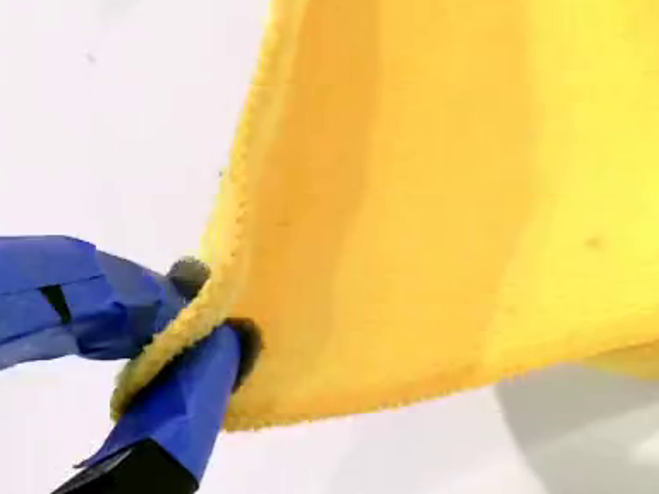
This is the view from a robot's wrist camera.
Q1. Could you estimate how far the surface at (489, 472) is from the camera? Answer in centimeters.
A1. approx. 21.4 centimeters

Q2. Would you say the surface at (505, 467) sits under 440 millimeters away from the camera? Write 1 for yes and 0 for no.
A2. 1

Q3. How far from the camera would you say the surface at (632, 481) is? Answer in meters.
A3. approx. 0.188 meters

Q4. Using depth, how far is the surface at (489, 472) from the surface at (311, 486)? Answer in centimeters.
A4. approx. 7.0 centimeters

